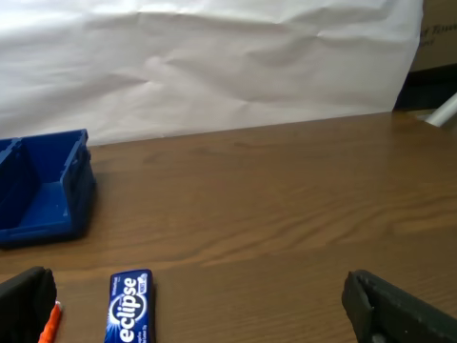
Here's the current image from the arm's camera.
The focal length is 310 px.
(1) Sideways, where's the flat blue gum pack compared to the fingertips? (in cm)
Solution: left 6.4 centimeters
(2) Checking: how far is the flat blue gum pack from my camera right now? (in cm)
Solution: 25.9 centimeters
